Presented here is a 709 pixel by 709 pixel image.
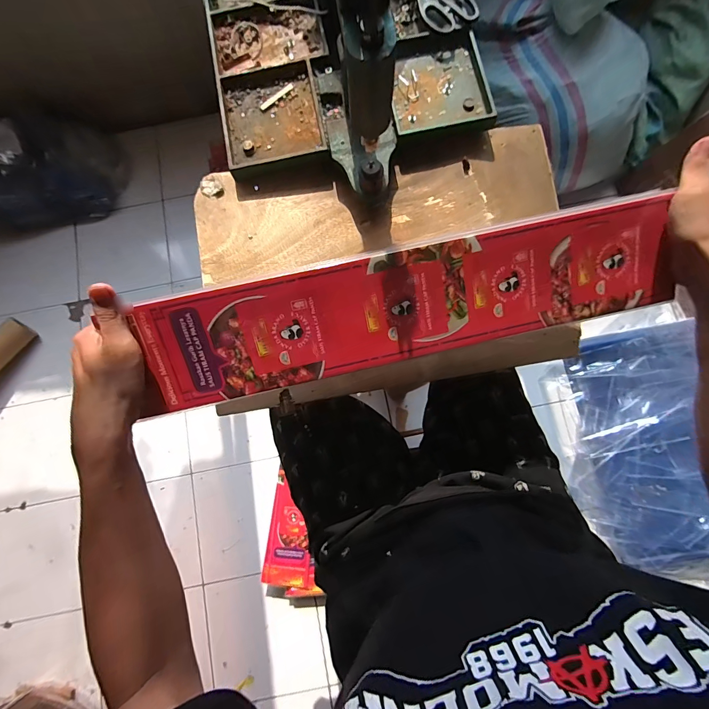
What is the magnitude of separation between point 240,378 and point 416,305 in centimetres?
18.9

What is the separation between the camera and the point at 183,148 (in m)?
1.34

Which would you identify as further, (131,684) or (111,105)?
(111,105)

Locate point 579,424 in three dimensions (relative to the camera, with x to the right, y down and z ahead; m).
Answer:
(0.686, 0.212, 1.090)

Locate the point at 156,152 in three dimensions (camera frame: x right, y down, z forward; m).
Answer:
(-0.742, -0.756, 1.341)

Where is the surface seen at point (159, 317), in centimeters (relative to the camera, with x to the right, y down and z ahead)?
(-18.1, -3.4, 33.1)

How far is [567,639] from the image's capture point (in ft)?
0.85

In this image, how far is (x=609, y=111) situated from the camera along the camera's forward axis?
1026 millimetres

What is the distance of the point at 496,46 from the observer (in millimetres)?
1014

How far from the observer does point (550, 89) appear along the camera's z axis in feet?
3.23

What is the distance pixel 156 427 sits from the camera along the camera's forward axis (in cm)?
116.4

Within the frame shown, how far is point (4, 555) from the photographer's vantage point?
3.915 feet

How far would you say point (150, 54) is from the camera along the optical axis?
1134mm

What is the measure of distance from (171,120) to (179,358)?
4.599ft

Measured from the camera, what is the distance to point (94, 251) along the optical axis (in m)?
1.32

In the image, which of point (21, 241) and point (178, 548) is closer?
point (178, 548)

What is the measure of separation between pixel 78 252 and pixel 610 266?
162.4cm

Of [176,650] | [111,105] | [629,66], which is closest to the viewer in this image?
[176,650]

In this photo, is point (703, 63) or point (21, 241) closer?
point (703, 63)

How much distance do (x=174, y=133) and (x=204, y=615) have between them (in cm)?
164.3

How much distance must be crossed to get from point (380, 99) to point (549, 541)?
1.598 feet

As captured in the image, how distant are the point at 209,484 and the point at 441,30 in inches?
48.21

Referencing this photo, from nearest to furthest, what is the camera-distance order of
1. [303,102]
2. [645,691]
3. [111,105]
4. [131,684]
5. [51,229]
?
[645,691] → [131,684] → [303,102] → [111,105] → [51,229]
